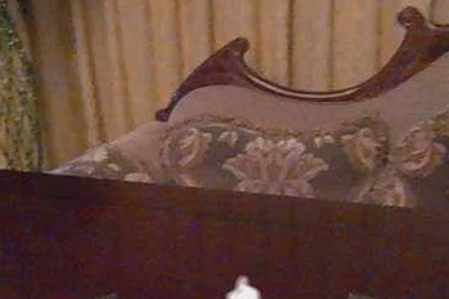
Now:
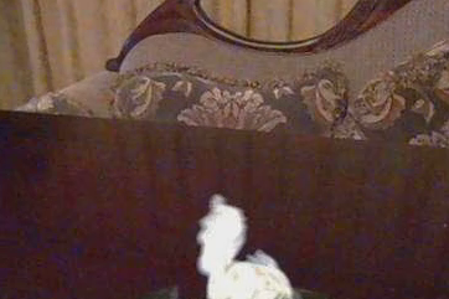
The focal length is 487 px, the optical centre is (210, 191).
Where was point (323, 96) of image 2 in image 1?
[363, 144]
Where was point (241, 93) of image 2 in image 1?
[283, 142]
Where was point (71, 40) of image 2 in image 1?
[123, 91]
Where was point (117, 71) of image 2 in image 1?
[166, 121]
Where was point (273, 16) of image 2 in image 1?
[314, 67]
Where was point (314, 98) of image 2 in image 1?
[355, 146]
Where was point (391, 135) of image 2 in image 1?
[431, 183]
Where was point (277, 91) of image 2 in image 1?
[318, 139]
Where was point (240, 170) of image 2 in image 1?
[279, 233]
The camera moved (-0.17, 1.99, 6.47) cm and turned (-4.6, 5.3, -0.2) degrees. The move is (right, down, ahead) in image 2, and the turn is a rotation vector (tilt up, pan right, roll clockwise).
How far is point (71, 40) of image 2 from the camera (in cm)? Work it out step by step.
Match in image 1: (123, 91)
Lens distortion: small
Without the rotation = (123, 91) rotated by (4.6, -5.3, 0.2) degrees = (74, 46)
Shift in y = 46 - 40 = 6 px, too small to triangulate
Depth ≈ 237.1 cm
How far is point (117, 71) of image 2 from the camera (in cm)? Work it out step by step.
Match in image 1: (166, 121)
Lens distortion: small
Without the rotation = (166, 121) rotated by (4.6, -5.3, 0.2) degrees = (119, 79)
Shift in y = 79 - 71 = 8 px, too small to triangulate
Depth ≈ 175.5 cm
